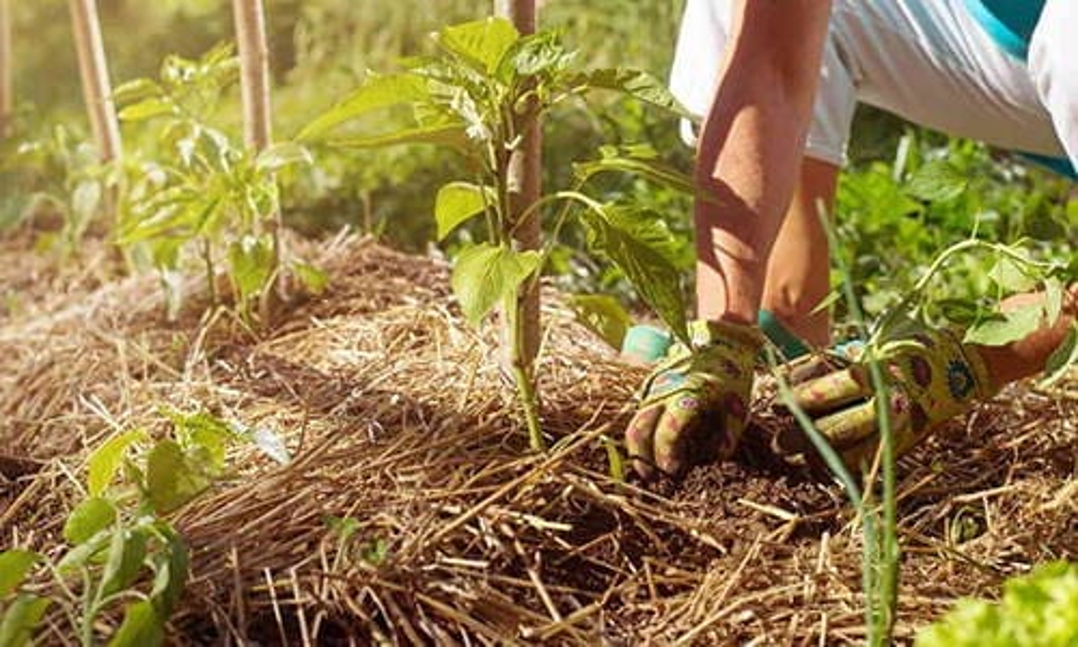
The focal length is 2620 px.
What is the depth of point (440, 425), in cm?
251.8
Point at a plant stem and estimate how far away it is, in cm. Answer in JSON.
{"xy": [524, 372], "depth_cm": 243.9}
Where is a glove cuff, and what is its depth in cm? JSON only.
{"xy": [725, 335], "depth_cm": 246.5}
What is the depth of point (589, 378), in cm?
263.0
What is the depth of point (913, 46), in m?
2.922
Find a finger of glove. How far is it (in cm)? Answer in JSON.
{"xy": [861, 421], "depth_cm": 243.6}
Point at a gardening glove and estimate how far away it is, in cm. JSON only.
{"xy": [910, 384], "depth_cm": 244.3}
